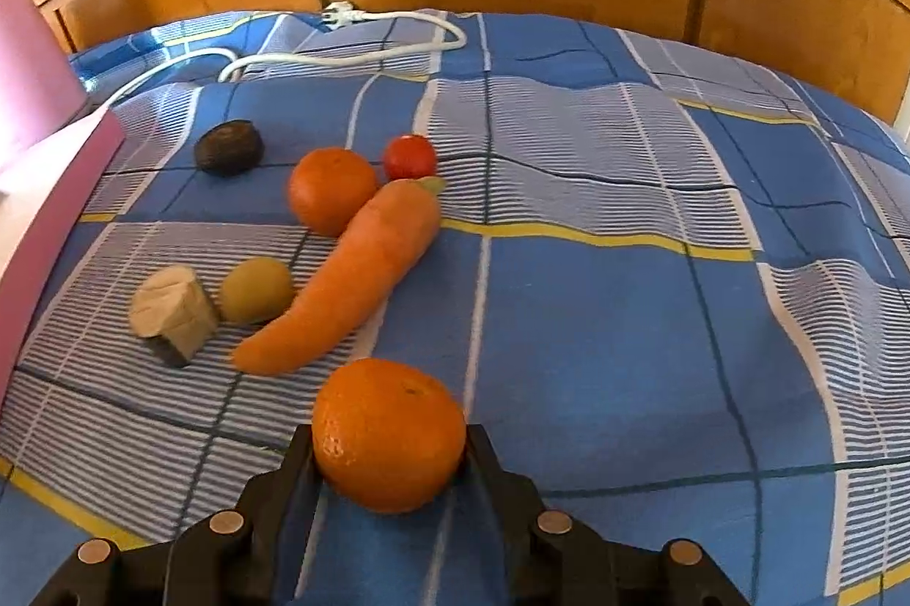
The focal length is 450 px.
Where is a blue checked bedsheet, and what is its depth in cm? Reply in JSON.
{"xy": [701, 302], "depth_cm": 14.8}
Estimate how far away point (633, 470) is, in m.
0.114
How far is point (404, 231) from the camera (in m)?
0.161
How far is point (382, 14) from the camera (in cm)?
36.5
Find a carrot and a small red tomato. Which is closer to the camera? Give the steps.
Carrot: pixel (388, 236), depth: about 15.9 cm
Small red tomato: pixel (408, 156), depth: about 19.8 cm
Depths: 15.9 < 19.8
Closer to the camera: carrot
